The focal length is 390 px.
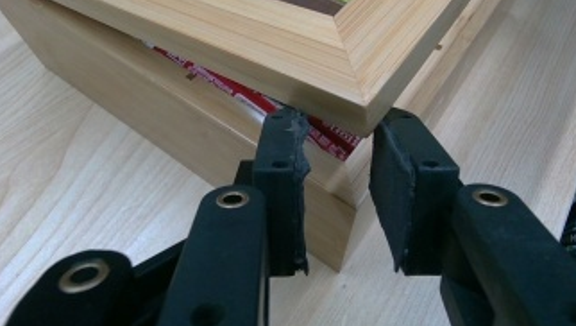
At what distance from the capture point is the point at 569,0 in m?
0.275

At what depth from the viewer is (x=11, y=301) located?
0.603 feet

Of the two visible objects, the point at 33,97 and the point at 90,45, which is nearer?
the point at 90,45

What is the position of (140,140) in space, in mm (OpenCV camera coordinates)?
(-83, -13, 225)

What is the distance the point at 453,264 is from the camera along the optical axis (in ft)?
0.255

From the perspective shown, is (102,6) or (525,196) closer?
(102,6)

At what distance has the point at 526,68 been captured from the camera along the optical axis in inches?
9.53

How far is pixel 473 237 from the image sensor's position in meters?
0.066

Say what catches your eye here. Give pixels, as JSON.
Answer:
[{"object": "glass-paned bamboo lid", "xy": [290, 49]}]

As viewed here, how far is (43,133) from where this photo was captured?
231 millimetres

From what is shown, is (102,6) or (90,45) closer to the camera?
(102,6)

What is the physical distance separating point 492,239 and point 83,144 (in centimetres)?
22.2

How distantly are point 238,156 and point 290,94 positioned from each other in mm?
53

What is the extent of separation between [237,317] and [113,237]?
165 millimetres

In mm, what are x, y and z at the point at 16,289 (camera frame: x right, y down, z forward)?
(-124, 58, 187)

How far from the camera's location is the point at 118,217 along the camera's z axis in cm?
20.2

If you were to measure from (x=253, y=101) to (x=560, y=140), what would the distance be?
0.616ft

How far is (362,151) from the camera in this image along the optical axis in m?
0.119
